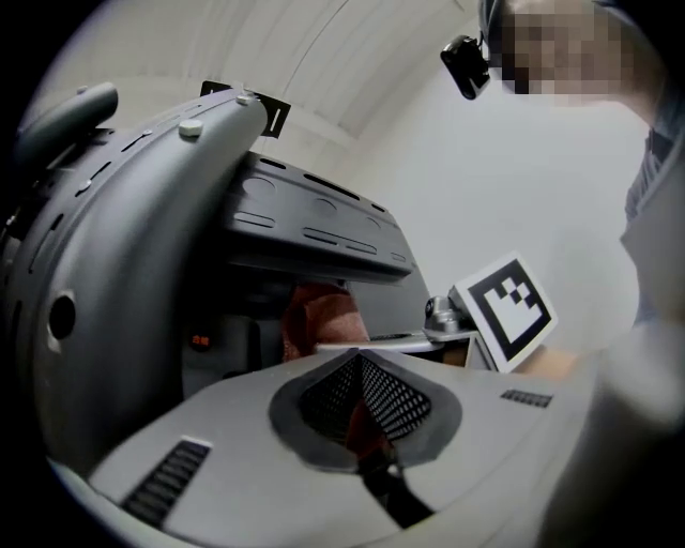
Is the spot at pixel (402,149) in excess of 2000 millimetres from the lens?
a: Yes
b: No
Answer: b
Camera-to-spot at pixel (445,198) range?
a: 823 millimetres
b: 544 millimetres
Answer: b
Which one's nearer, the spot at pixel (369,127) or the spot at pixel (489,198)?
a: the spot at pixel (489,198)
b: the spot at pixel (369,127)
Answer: a
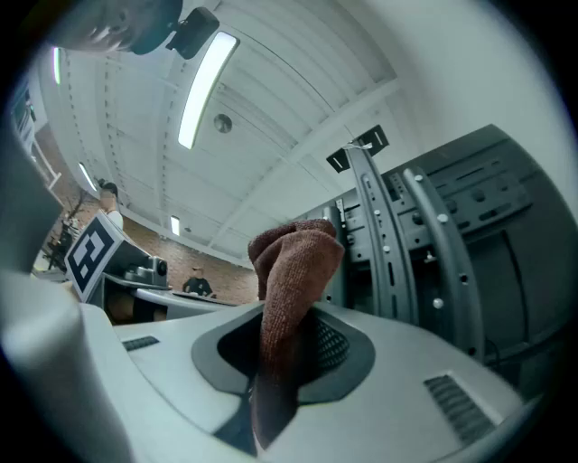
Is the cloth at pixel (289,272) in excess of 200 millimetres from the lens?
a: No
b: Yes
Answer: a
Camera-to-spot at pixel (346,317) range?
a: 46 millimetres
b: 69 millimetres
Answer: b
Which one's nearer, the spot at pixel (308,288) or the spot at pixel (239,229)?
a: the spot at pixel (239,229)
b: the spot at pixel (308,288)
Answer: b
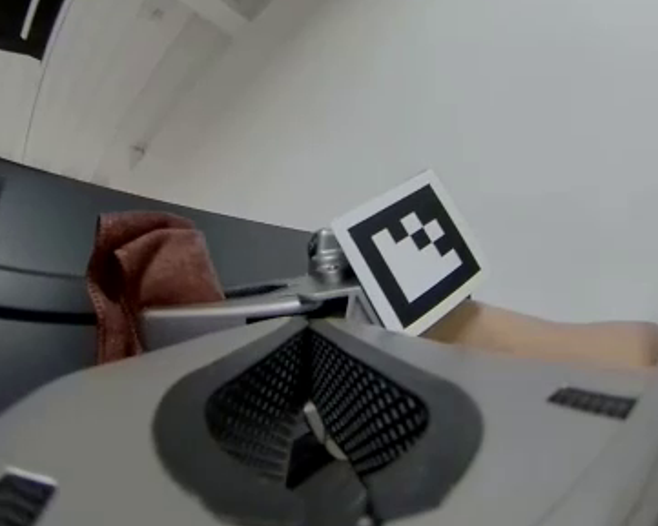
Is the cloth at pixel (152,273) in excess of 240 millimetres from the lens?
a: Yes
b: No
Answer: b
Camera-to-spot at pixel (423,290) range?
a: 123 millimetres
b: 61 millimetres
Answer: a
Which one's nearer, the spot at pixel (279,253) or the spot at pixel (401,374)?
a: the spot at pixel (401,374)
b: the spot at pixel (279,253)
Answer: a
